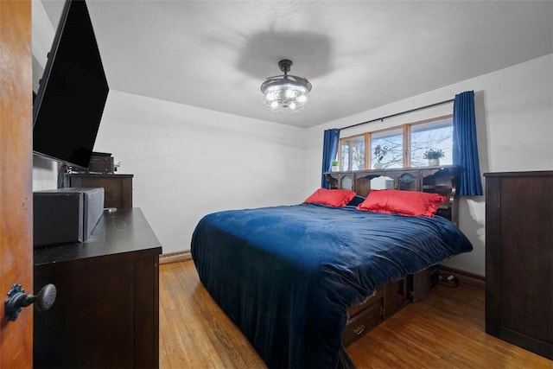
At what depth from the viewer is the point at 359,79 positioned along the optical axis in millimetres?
2637

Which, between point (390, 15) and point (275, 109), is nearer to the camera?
point (390, 15)

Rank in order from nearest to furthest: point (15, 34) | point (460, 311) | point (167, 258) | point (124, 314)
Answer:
point (15, 34), point (124, 314), point (460, 311), point (167, 258)

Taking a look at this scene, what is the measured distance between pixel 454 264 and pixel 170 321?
3131 millimetres

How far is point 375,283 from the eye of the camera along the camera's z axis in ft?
4.17

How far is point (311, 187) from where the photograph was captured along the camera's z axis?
4.75 m

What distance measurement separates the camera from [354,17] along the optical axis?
167cm

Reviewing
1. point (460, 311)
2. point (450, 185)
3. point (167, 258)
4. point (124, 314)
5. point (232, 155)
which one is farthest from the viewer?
point (232, 155)

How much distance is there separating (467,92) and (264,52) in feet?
7.53

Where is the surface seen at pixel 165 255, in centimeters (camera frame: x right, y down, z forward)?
(-160, 102, 332)

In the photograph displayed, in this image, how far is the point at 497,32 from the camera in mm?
1846

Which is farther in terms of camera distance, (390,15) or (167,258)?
(167,258)

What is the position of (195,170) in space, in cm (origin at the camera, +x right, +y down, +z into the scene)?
(-126, -22, 359)

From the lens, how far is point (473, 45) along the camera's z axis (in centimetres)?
202

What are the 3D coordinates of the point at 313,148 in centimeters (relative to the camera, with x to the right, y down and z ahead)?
(76, -75, 475)

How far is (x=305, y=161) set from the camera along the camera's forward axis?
4922 mm

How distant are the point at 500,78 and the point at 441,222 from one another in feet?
5.67

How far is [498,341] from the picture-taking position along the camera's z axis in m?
1.66

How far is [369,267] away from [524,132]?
244 cm

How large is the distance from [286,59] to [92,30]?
1.50m

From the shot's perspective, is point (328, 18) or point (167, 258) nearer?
point (328, 18)

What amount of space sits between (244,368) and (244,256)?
67 centimetres

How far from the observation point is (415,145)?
10.5 feet
